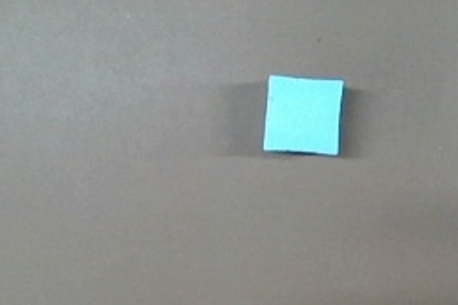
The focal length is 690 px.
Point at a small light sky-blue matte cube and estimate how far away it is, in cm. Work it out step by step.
Pixel: (302, 122)
Endpoints: (265, 112), (338, 117)
Size in the image = √((338 − 265)² + (117 − 112)²) = 73 px
True size ≈ 5.8 cm
Distance from the camera = focal length × true size ÷ size in the image = 690 × 5.8 ÷ 73 = 54.8 cm
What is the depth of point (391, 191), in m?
0.624
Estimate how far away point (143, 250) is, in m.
0.637
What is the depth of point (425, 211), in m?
0.626
